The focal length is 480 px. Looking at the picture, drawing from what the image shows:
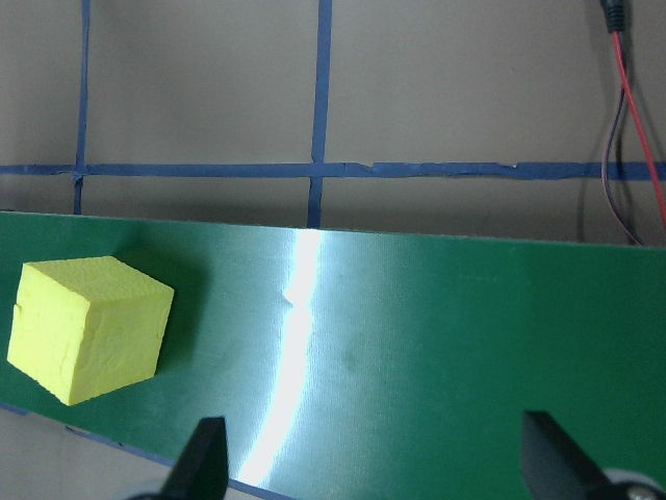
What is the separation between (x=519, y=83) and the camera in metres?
0.280

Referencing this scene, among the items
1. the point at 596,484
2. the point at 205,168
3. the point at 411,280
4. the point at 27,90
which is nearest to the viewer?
the point at 596,484

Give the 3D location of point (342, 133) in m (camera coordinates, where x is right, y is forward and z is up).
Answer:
(0.004, 0.328, 0.079)

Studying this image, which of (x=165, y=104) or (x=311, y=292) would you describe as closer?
(x=311, y=292)

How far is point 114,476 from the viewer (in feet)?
1.401

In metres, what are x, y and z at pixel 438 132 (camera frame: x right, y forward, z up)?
(0.063, 0.301, 0.073)

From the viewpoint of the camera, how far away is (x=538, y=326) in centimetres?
21.3

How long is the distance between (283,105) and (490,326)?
21.7 centimetres

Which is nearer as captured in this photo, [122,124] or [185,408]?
[185,408]

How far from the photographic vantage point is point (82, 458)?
1.458 ft

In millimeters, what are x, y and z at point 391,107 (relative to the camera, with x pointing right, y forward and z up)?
(35, 313, 92)

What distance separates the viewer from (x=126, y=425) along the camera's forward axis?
316 millimetres

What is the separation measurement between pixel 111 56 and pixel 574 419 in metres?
0.440

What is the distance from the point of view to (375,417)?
245 millimetres

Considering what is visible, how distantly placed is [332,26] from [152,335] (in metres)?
0.235

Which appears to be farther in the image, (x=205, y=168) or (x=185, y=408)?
(x=205, y=168)

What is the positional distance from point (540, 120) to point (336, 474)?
22.6cm

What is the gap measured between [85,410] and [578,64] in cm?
38.2

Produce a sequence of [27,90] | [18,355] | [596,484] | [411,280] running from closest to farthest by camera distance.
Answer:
[596,484]
[411,280]
[18,355]
[27,90]

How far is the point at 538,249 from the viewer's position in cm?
21.2

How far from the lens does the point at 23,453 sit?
48.2cm

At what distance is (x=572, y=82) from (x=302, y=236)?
174mm

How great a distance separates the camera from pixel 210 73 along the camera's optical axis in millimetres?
374
